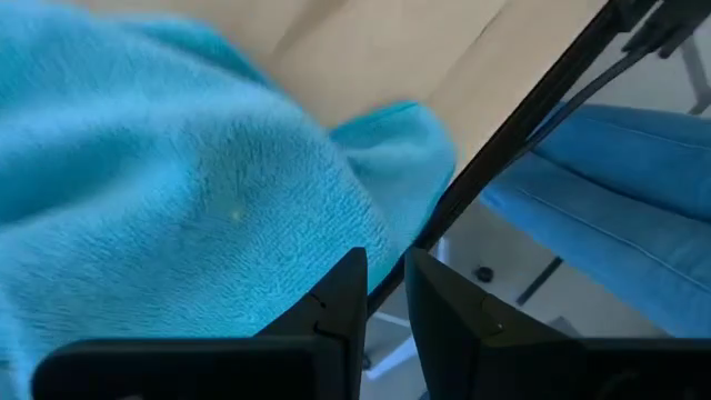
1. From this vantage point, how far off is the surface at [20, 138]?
That's 5.0 inches.
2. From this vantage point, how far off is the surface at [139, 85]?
That's 5.4 inches.
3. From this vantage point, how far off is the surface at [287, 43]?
That's 6.0 inches.
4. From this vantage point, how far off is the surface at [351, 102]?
That's 6.9 inches.
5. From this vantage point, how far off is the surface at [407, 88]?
That's 7.1 inches.
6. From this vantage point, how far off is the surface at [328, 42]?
That's 6.3 inches.
